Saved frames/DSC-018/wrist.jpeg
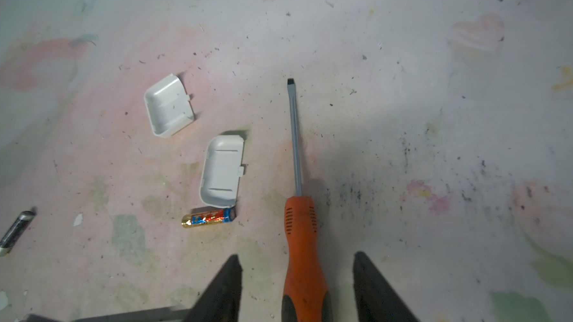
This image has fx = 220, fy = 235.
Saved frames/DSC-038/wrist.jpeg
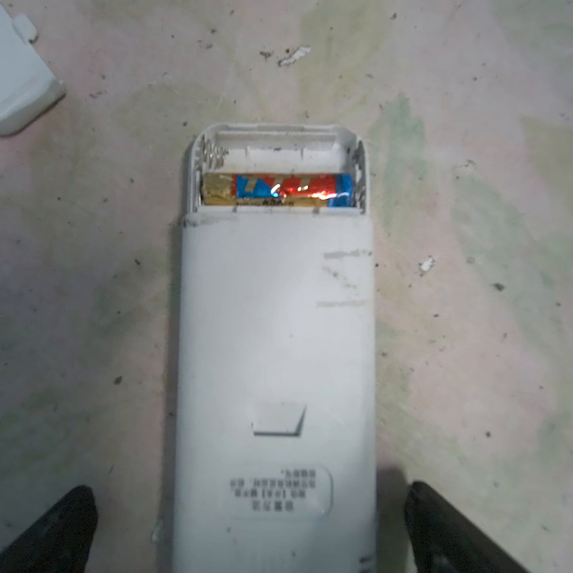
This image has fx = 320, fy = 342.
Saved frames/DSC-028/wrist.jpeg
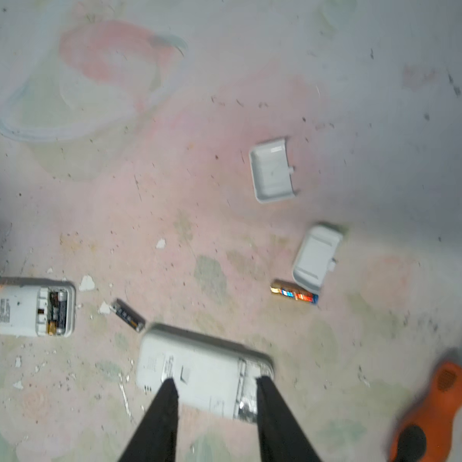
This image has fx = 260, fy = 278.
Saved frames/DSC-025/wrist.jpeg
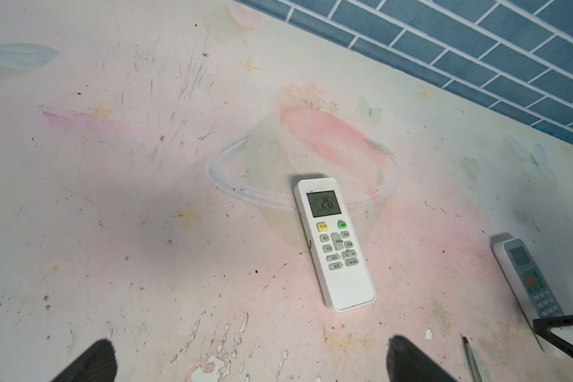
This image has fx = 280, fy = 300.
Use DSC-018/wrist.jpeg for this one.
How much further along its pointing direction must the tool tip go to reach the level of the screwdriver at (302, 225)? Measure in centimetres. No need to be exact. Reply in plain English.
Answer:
Looking down the gripper's axis, the fingertips are behind the screwdriver at (302, 225) by 4 cm.
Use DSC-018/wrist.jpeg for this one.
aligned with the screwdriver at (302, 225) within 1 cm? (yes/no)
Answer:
No
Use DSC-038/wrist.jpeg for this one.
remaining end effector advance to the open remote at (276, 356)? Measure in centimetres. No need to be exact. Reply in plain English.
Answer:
The forward offset of the open remote at (276, 356) from the gripper's fingertips along the gripper's axis is 1 cm.
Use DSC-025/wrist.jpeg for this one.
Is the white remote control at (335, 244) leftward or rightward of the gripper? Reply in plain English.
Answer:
To grasp the white remote control at (335, 244), the jaws have to slide right.
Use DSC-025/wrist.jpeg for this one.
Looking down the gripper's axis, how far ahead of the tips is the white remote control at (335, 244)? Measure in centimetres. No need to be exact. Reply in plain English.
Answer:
The remaining forward travel before the fingers are even with the white remote control at (335, 244) is 18 cm.
